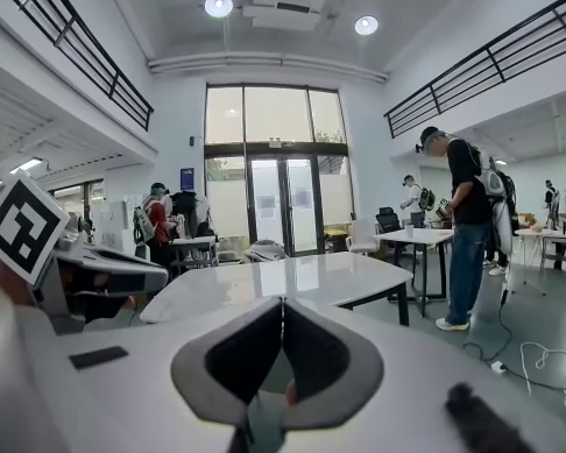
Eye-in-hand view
1. How far off is the point at column 335, row 99 from whoever took this picture, in meters?
4.20 metres
2. How far off is the point at column 387, row 288 from whoever took this picture, in meters?
0.63 metres
3. How far off is the point at column 403, row 183 from whoever took this picture, in meters?
3.39 metres
4. How far off is the point at column 224, row 231 from whoever took this picture, in meters?
3.83 metres
5. How far off is the point at column 257, row 56 from whoever took this picture, in meters?
3.08 metres
6. How far off is the point at column 154, row 96 from whoever took this picture, in meters?
3.04 metres
7. Distance of the point at column 369, row 121 from camera < 3 metres?
No
8. Estimate how far the point at column 369, row 121 lies from the point at column 335, row 99 in the physical scene. Use meters.
1.18 metres
